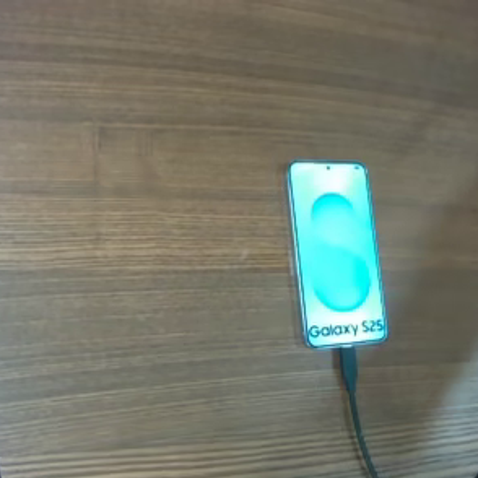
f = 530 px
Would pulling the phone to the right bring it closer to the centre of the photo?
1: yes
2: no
2
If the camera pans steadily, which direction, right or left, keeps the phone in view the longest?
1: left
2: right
2
